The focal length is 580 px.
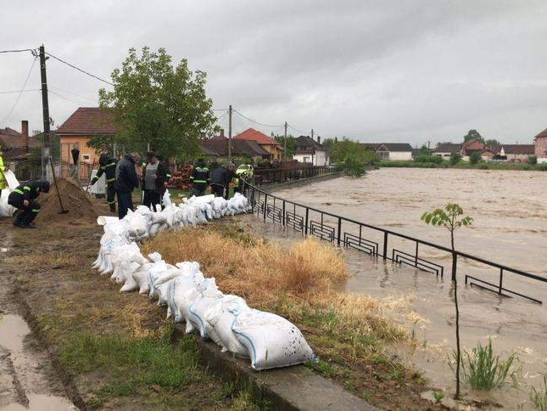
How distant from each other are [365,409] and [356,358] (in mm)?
1083

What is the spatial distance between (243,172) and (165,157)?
16.7 ft

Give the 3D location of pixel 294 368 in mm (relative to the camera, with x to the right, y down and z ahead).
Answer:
(138, 1069, 3836)

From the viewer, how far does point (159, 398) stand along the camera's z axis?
3.65m

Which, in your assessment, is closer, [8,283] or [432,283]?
[8,283]

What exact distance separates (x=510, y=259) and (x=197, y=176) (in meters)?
7.95

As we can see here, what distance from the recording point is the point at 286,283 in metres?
6.47

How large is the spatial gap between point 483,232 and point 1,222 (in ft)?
46.0

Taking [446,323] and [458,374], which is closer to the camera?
[458,374]

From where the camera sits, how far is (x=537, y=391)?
4.39 m

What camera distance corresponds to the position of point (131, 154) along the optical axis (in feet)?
35.6

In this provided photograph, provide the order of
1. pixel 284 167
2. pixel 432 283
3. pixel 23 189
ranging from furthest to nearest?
pixel 284 167 → pixel 23 189 → pixel 432 283

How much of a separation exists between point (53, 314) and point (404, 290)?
16.2 ft

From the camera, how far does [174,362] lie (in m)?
4.12

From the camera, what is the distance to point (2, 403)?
3646 millimetres

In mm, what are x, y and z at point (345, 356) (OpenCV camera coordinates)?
(534, 1119, 4353)

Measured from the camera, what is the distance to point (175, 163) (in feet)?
94.2

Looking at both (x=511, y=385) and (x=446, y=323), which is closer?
(x=511, y=385)

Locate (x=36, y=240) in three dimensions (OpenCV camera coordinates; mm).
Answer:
(-4002, 593, 9587)

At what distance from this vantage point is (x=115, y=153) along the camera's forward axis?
1982 centimetres

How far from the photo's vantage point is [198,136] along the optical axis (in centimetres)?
2960

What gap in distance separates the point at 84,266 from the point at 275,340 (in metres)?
4.53

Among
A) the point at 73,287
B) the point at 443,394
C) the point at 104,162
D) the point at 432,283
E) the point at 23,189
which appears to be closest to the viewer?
the point at 443,394
